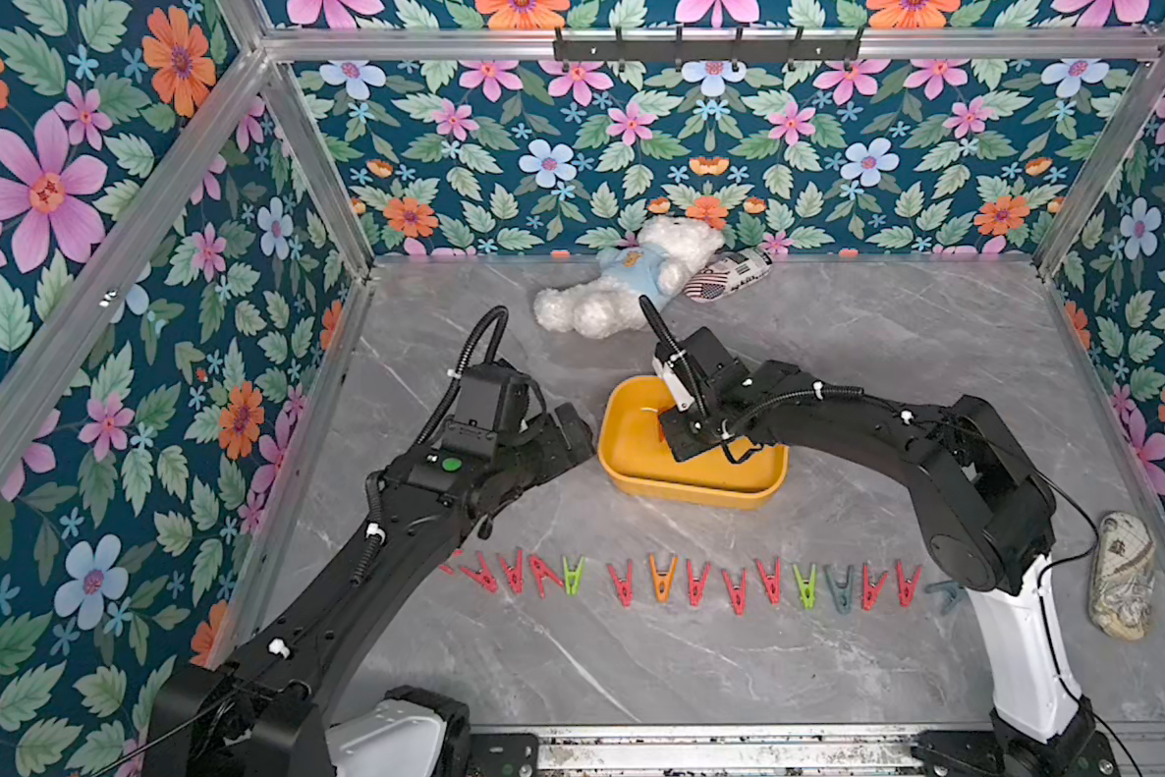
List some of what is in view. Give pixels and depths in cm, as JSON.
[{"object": "grey teal clothespin", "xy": [841, 593], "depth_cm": 86.1}, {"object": "orange clothespin", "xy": [661, 579], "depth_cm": 87.4}]
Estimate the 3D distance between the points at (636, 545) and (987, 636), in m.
0.434
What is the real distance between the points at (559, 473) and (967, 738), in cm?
51.8
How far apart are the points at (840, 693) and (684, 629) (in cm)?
18.8
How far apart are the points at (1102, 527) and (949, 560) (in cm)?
48.1
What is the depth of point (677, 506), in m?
0.947
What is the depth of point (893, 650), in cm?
83.5
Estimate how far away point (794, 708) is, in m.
0.797
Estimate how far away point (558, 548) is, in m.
0.914
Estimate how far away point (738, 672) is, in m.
0.820
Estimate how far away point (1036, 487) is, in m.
0.569
